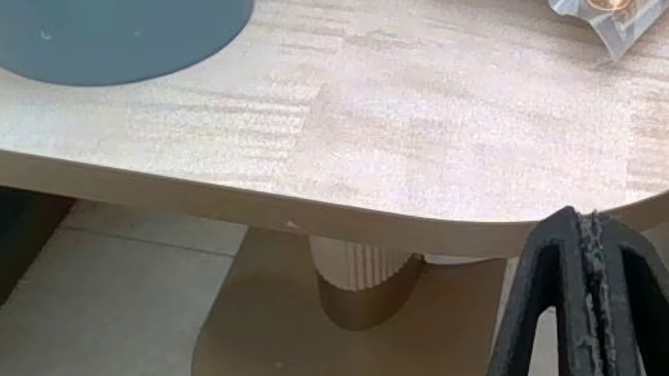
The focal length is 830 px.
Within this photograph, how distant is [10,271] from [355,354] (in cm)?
45.3

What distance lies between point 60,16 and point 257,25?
0.274ft

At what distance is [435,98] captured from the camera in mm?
343

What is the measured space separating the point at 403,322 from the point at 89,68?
0.839 m

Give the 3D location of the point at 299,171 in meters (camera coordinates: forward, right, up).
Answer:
(0.318, -0.011, 0.006)

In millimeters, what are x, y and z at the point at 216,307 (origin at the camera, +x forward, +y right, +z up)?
(1163, -154, -163)

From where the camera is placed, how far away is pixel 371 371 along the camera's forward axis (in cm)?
109.2

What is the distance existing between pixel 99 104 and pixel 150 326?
2.700 feet

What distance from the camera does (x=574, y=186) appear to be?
29.8 centimetres

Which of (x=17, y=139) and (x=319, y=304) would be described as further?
(x=319, y=304)

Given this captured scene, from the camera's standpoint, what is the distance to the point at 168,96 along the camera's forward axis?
1.168 ft

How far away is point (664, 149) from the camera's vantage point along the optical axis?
0.307m

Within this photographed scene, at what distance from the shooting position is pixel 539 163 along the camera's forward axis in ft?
1.014

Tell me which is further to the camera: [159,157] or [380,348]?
[380,348]

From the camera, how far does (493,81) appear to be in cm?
34.6

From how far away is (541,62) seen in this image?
0.354m

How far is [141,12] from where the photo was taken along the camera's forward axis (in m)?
0.341

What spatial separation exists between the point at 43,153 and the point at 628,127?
222mm

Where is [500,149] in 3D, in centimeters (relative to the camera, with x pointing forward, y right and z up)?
(31.6, 6.4, 1.5)

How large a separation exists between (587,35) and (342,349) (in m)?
0.810

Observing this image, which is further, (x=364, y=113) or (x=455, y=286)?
(x=455, y=286)
